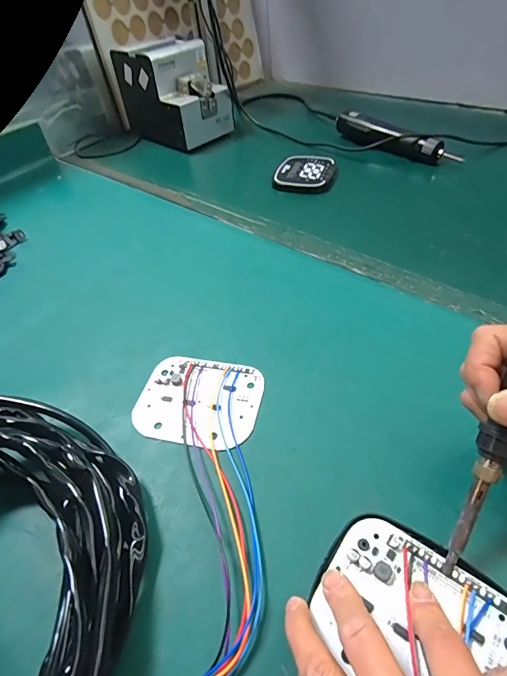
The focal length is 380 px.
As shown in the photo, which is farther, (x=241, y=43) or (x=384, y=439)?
(x=241, y=43)

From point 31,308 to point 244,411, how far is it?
30.1 centimetres

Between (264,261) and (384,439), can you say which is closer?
(384,439)

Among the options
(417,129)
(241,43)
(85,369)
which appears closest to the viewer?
(85,369)

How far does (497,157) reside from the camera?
1.935ft

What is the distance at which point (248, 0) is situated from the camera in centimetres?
90.8

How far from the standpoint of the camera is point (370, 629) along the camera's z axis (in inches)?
6.68

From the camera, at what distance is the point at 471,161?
58.4cm

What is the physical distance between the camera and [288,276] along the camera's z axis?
0.43 metres

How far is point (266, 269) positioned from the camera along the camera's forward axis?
0.44 meters

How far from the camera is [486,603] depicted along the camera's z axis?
0.21m

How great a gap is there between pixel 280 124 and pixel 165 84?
0.26 m

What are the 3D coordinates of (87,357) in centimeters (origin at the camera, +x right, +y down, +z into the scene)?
(-16.2, 1.9, 37.3)

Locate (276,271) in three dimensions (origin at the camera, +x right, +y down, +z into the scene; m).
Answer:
(0.027, -0.076, 0.437)

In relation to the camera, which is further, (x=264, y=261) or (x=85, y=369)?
(x=264, y=261)

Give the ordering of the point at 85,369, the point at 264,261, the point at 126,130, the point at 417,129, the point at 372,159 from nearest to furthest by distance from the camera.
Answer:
the point at 85,369 < the point at 264,261 < the point at 372,159 < the point at 417,129 < the point at 126,130

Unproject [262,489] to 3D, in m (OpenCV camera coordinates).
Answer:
(0.007, 0.106, 0.265)

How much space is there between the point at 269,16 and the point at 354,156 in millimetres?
584

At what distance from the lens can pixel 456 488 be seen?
259 mm

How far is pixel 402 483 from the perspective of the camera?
0.27m

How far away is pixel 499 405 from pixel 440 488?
9.7cm

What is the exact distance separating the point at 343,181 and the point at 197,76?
0.34m

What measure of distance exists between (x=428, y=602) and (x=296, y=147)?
693 millimetres
